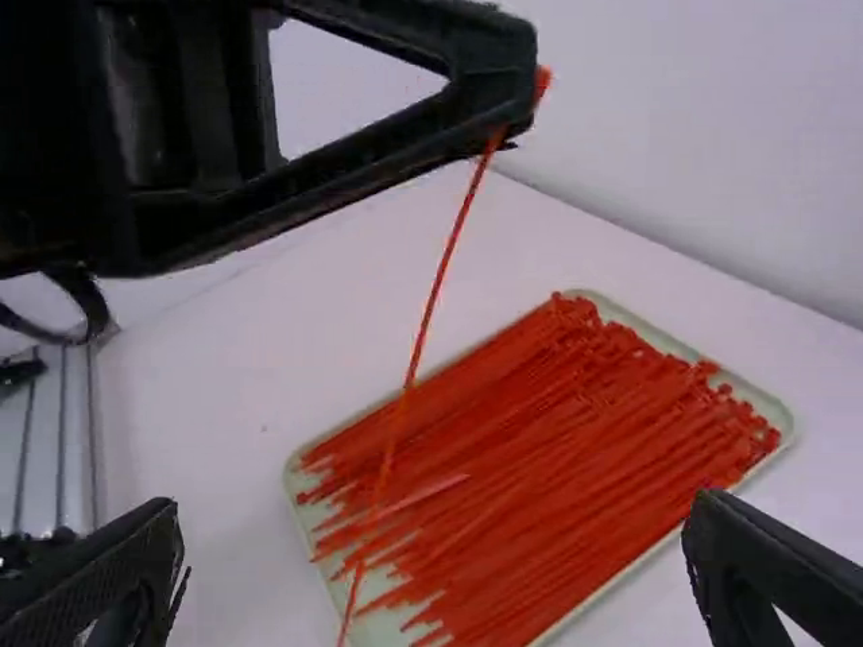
How far forward must the end effector still travel before its fingertips draw even with the tray near (382, 620)? Say it as you would aloud. Eighteen centimetres.
To center the gripper on the tray near (382, 620), go left or right? Left.
